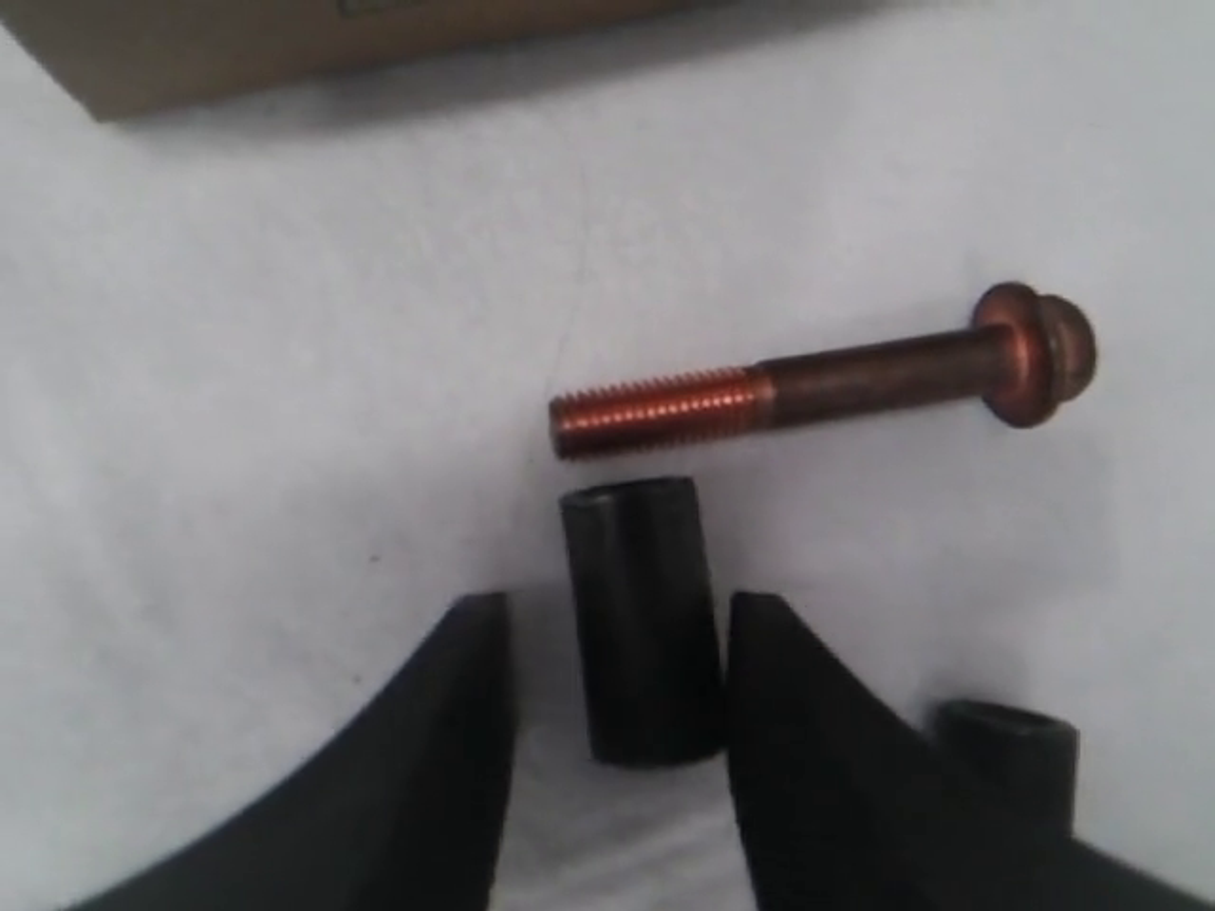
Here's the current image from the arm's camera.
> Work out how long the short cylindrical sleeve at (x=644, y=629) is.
About 3.5 centimeters
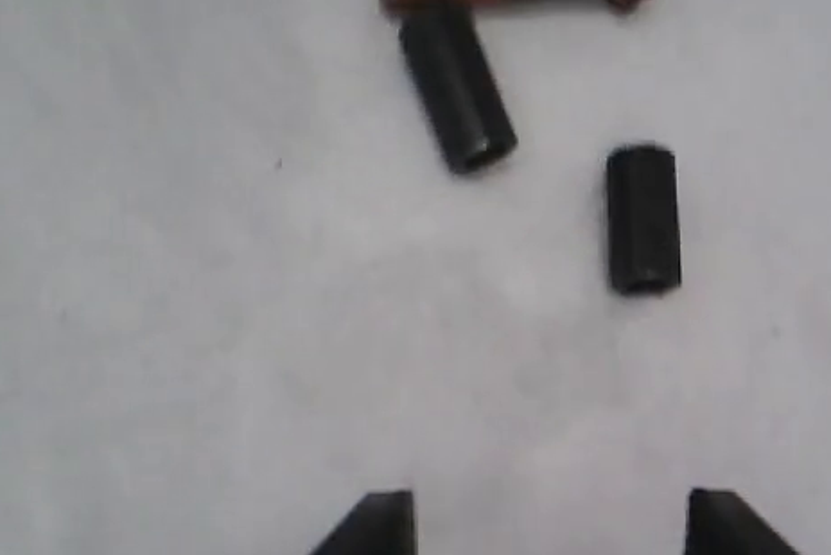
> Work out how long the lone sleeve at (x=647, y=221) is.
About 3.8 centimeters
